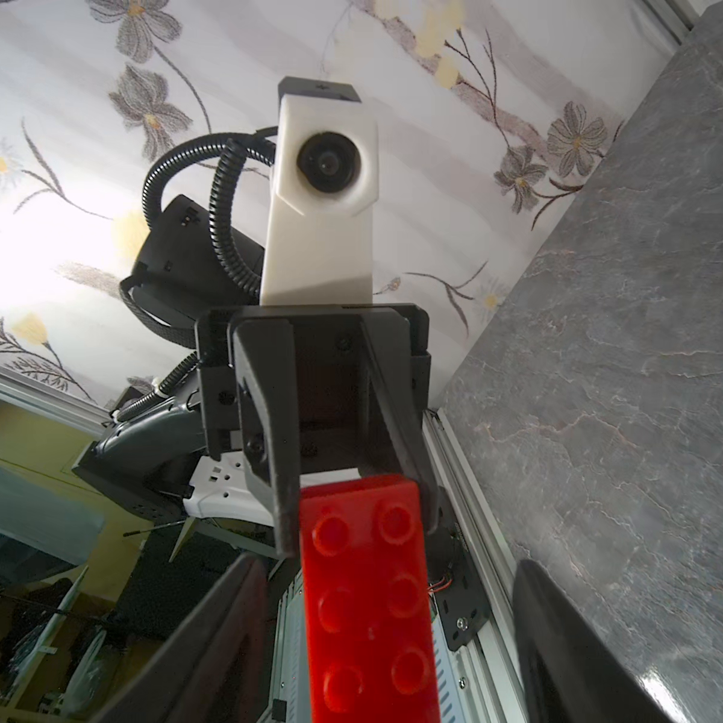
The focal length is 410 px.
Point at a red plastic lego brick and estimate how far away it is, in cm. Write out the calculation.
Pixel: (363, 548)
Edges: (306, 607), (427, 597)
Size in pixels = sqrt((427 - 306)^2 + (607 - 597)^2) = 121 px
Real size: about 3.0 cm
Depth = focal length * real size / size in pixels = 410 * 3.0 / 121 = 10.2 cm
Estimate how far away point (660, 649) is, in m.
0.303
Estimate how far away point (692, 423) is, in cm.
35.1
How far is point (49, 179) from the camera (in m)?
0.613
